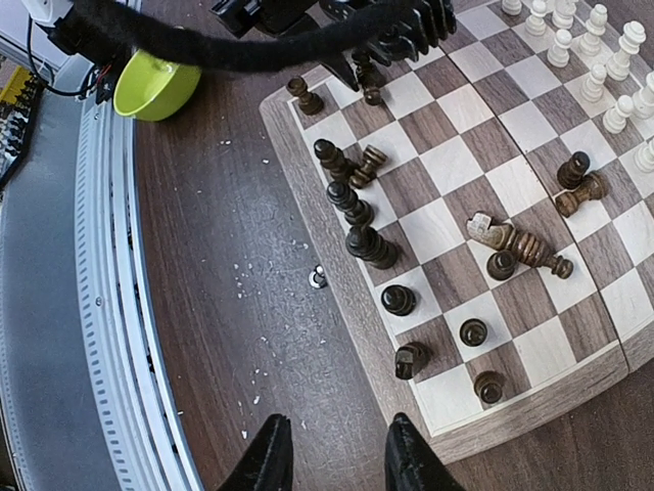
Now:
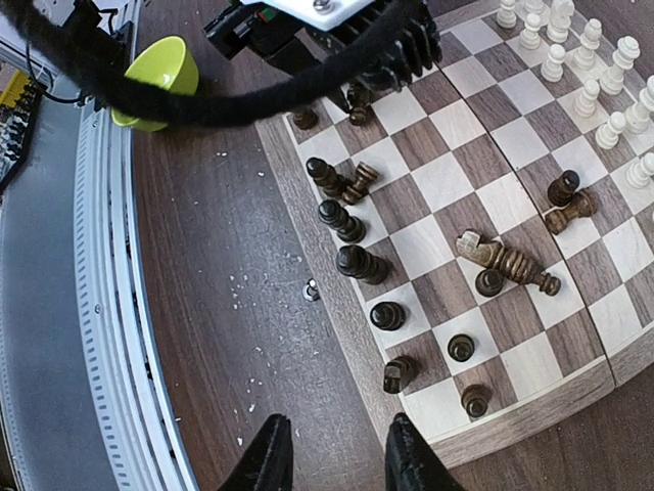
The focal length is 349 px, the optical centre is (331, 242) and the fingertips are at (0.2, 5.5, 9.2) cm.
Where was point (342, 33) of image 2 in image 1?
[360, 3]
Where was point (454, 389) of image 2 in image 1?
[466, 376]
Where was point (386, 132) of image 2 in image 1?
[394, 116]
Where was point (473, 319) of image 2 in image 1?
[485, 303]
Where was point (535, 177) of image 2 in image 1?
[545, 160]
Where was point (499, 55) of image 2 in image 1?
[505, 41]
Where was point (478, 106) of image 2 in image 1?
[486, 91]
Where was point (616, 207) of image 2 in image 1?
[626, 190]
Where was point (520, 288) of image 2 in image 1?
[532, 272]
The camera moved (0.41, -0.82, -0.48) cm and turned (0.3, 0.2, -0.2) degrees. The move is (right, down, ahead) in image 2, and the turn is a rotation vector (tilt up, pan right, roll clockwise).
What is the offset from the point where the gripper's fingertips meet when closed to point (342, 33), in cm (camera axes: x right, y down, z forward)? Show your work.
Same point in image 1: (360, 3)
Lens distortion: too large to triangulate
Depth ≈ 9.8 cm
Right of the camera ≈ 0.3 cm
Down from the camera ≈ -6.7 cm
From the fingertips = (right, down, depth) - fingertips = (0.3, -6.7, 9.8) - (0.2, 5.5, 9.2) = (0.1, -12.2, 0.6) cm
Between the fingers? no
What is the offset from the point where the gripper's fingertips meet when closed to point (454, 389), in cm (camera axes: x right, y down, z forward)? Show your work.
Same point in image 1: (466, 376)
Lens distortion: too large to triangulate
Depth ≈ 17.7 cm
Right of the camera ≈ 6.9 cm
Down from the camera ≈ 8.3 cm
From the fingertips = (right, down, depth) - fingertips = (6.9, 8.3, 17.7) - (0.2, 5.5, 9.2) = (6.7, 2.8, 8.5) cm
Between the fingers? no
